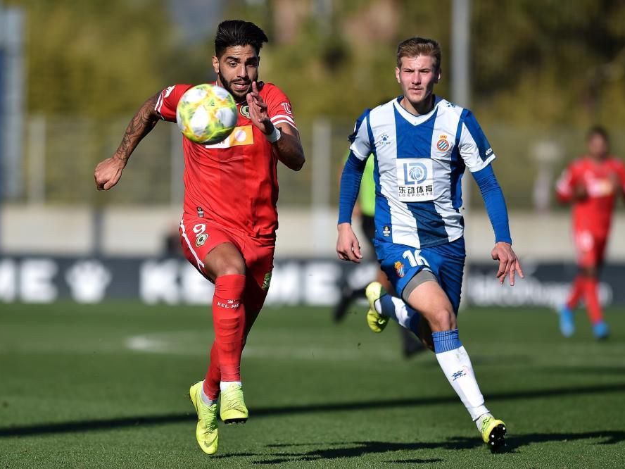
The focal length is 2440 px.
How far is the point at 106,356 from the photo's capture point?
25587 millimetres

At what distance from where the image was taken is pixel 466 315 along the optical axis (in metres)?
39.7

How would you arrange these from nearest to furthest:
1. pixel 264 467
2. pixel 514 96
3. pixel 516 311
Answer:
1. pixel 264 467
2. pixel 516 311
3. pixel 514 96

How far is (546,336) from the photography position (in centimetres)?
3149

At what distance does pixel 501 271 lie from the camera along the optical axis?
12.8m

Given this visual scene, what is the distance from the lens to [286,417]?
55.0 ft

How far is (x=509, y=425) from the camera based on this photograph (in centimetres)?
1593

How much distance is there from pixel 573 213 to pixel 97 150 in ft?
81.3

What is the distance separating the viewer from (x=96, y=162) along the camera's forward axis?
54704 millimetres

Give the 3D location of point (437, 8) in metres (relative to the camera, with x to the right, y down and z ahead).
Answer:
(3.87, -6.98, 75.64)

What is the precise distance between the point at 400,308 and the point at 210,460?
96.7 inches

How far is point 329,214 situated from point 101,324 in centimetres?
1791

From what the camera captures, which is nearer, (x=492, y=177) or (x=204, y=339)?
(x=492, y=177)

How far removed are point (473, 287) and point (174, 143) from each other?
1084cm

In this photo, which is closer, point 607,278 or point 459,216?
point 459,216

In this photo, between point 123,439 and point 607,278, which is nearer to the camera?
point 123,439

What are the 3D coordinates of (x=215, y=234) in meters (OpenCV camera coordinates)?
(-0.52, 0.00, 13.03)

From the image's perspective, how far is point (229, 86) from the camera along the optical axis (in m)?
12.9

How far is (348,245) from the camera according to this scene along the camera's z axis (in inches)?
533

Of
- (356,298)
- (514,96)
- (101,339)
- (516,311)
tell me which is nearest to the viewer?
(356,298)

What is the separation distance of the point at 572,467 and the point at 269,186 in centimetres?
229

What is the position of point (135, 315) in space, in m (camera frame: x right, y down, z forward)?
(-2.79, 1.28, 38.46)

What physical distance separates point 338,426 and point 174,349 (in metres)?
11.7
